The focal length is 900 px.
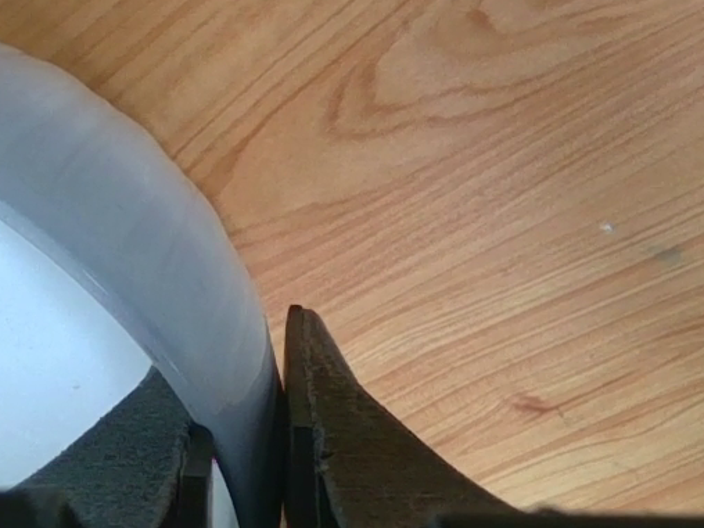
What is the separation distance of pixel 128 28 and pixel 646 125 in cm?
9.2

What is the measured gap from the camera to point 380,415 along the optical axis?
9.9 cm

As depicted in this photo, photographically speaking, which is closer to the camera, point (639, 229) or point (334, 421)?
point (334, 421)

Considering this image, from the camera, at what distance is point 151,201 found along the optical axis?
0.346ft

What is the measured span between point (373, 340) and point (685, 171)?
2.67 inches

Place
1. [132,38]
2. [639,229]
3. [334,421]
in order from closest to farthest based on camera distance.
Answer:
[334,421]
[132,38]
[639,229]

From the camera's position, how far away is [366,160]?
0.16m

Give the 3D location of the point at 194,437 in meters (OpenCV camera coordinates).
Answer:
(-0.016, 0.017, 0.090)

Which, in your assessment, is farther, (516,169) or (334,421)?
(516,169)

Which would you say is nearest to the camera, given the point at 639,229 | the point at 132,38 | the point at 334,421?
the point at 334,421

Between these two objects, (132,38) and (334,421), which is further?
(132,38)

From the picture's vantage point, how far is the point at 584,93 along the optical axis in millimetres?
159

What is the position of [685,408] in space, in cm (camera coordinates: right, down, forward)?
(7.1, 3.1, 20.3)

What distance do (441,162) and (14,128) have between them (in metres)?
0.09

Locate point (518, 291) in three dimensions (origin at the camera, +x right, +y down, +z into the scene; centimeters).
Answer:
(3.2, 0.5, 18.3)

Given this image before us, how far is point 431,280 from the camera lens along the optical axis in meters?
0.18

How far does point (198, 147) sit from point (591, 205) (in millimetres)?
74

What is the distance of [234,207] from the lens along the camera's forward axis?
169 mm

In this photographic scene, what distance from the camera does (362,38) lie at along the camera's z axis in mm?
151

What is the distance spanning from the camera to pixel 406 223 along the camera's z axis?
6.79 inches

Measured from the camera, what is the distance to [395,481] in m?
0.08
